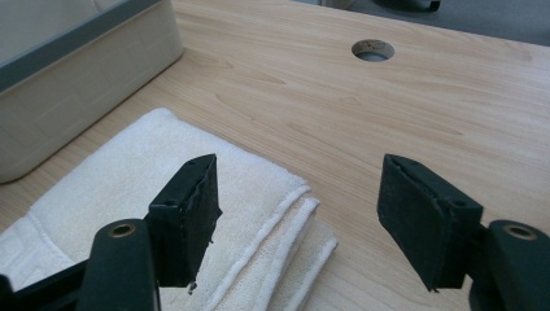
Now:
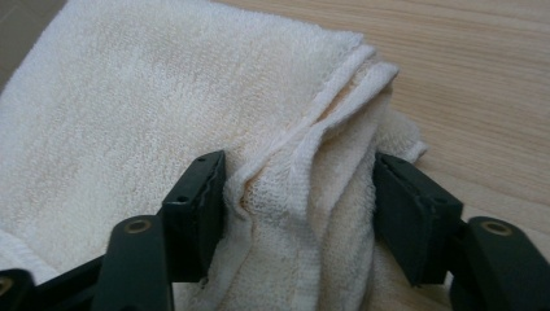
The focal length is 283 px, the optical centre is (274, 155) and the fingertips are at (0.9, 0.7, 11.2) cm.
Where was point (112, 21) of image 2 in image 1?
[168, 140]
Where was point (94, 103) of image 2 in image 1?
[142, 184]
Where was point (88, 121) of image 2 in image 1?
[135, 195]
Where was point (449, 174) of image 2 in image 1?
[343, 264]
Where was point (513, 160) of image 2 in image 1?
[375, 259]
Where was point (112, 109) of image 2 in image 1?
[151, 190]
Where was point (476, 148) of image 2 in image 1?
[359, 249]
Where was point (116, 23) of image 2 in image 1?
[170, 142]
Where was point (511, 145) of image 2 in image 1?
[376, 251]
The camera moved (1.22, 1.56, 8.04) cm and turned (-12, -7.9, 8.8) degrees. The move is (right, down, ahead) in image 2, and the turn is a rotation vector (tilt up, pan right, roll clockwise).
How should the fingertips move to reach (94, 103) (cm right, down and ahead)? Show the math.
Same point in image 1: (142, 184)
Lens distortion: small
Without the rotation = (142, 184) rotated by (12, 7.9, -8.8) degrees = (189, 141)
Disparity in x = 189 - 94 = 95 px
Pixels from centre = 189 - 274 = -85 px
Depth = (focal length × move right - pixels from centre × move ahead) / disparity = (283 × 1.22 - (-85) × 8.04) / 95 = (345.26 - (-683.4)) / 95 = 1028.66 / 95 = 10.8 cm
Right of the camera = (x - centre x) × depth / focal length = (94 - 274) × 10.8 / 283 = -6.9 cm
Down from the camera = (y - centre y) × depth / focal length = (103 - 155) × 10.8 / 283 = -2.0 cm
Offset = (right, down, depth) - fingertips = (-6.9, -2.0, 10.8) - (0.9, 0.7, 11.2) = (-7.8, -2.7, -0.4) cm
Would the fingertips close on that exact spot? no
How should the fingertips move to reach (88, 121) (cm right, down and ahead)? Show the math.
Same point in image 1: (135, 195)
Lens distortion: small
Without the rotation = (135, 195) rotated by (12, 7.9, -8.8) degrees = (185, 152)
Disparity in x = 185 - 88 = 97 px
Pixels from centre = 185 - 274 = -89 px
Depth = (focal length × move right - pixels from centre × move ahead) / disparity = (283 × 1.22 - (-89) × 8.04) / 97 = (345.26 - (-715.56)) / 97 = 1060.82 / 97 = 10.9 cm
Right of the camera = (x - centre x) × depth / focal length = (88 - 274) × 10.9 / 283 = -7.2 cm
Down from the camera = (y - centre y) × depth / focal length = (121 - 155) × 10.9 / 283 = -1.3 cm
Offset = (right, down, depth) - fingertips = (-7.2, -1.3, 10.9) - (0.9, 0.7, 11.2) = (-8.1, -2.0, -0.3) cm
Would the fingertips close on that exact spot? no
